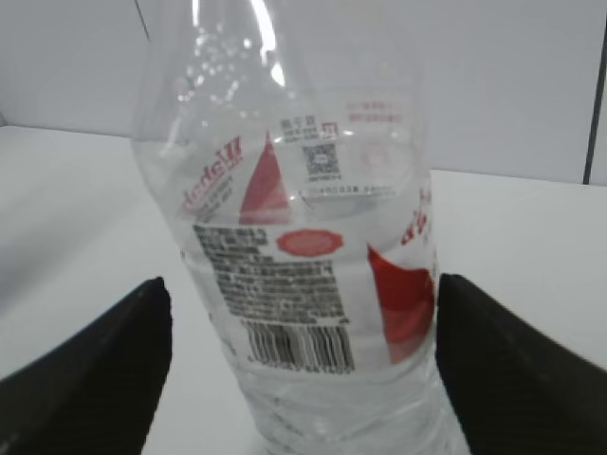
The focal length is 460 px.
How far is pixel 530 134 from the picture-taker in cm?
33.3

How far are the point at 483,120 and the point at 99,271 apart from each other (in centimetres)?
30.4

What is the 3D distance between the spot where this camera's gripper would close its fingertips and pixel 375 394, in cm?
3.1

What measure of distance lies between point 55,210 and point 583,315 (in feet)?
1.393

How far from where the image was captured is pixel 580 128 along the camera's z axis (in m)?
0.314

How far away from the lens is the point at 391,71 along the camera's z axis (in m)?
0.345

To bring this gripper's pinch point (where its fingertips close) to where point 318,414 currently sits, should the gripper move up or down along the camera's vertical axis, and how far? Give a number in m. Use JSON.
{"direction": "down", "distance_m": 0.032}

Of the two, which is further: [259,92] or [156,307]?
[259,92]

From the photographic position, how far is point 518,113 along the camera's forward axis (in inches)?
12.89

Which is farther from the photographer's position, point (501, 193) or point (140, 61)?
point (140, 61)

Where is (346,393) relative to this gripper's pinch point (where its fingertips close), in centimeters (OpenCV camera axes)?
(1.2, 2.3, 0.3)

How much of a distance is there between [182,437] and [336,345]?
14.0 centimetres

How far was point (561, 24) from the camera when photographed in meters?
0.280

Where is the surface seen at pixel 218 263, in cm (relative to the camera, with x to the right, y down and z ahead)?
(-2.0, 1.3, 10.9)

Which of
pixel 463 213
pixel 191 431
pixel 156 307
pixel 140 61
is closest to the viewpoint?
pixel 156 307

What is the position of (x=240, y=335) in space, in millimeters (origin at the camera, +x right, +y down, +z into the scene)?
(-17, 33, 123)

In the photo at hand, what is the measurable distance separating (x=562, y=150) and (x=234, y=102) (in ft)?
0.891

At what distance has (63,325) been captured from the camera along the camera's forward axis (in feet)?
0.986

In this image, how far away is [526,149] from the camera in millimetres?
341

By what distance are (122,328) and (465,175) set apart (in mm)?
331

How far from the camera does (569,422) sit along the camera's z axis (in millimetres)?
63

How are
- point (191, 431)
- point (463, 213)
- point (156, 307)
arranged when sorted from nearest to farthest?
point (156, 307)
point (191, 431)
point (463, 213)

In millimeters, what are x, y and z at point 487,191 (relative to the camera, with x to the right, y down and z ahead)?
(137, -15, 353)

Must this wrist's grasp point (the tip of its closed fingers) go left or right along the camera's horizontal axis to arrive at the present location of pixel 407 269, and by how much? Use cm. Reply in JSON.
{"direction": "right", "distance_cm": 2.5}

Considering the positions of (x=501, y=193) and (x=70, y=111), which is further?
(x=70, y=111)

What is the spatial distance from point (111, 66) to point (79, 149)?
11.6 cm

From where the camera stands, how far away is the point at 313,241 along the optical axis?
98 millimetres
